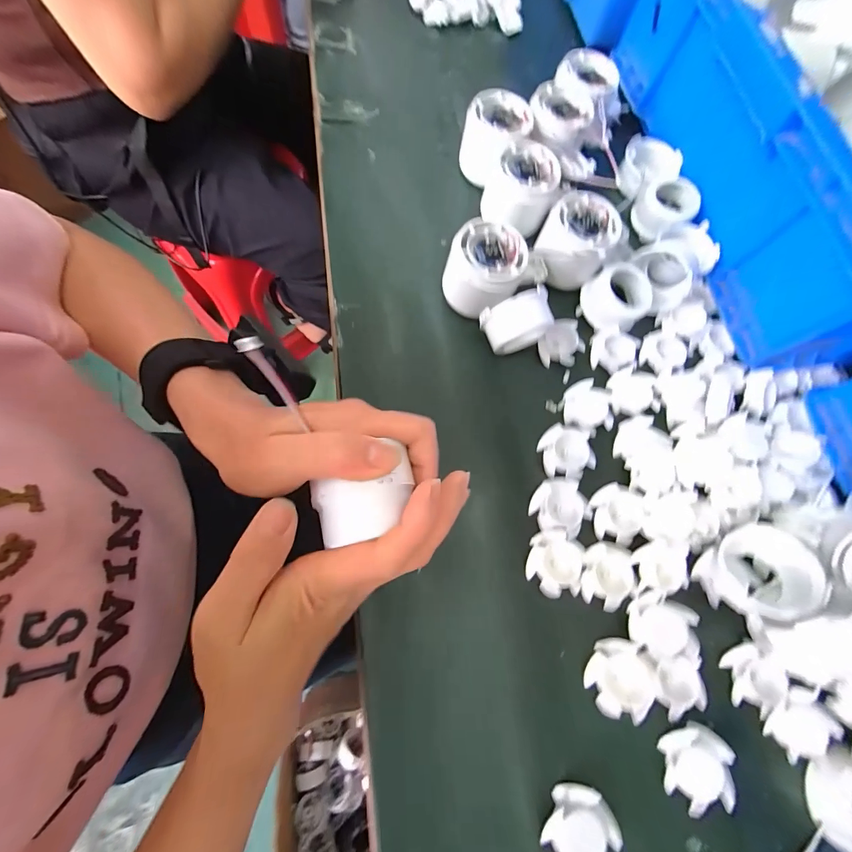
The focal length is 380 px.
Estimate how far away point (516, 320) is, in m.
0.28
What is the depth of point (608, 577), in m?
0.26
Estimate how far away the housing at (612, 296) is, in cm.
32.2
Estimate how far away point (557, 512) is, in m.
0.27
